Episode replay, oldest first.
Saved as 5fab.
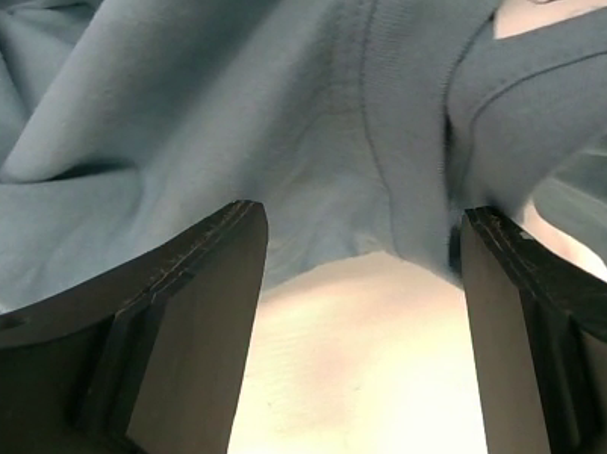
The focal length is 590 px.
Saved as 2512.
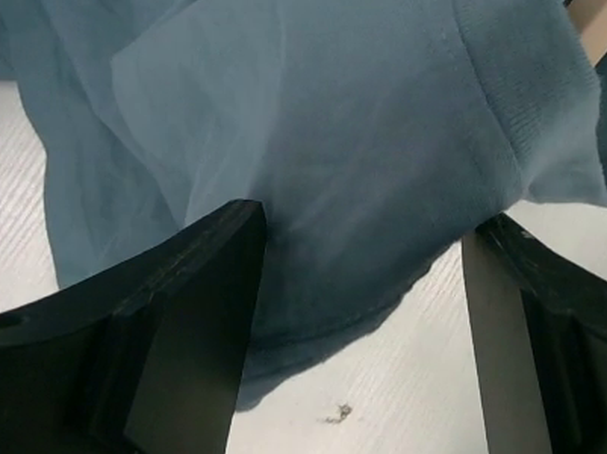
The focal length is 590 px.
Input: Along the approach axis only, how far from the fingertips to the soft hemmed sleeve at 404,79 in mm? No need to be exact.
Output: 11 millimetres
